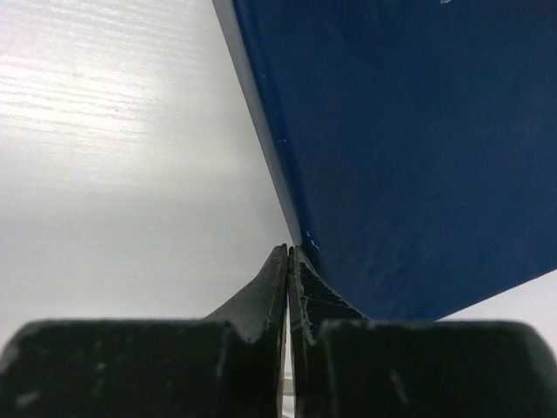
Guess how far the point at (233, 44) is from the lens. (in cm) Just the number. 15.4
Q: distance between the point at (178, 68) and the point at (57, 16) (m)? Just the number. 0.048
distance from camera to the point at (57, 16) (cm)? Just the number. 14.8
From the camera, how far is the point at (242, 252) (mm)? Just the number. 203
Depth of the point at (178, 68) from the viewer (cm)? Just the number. 16.4
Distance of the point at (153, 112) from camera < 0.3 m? Yes.
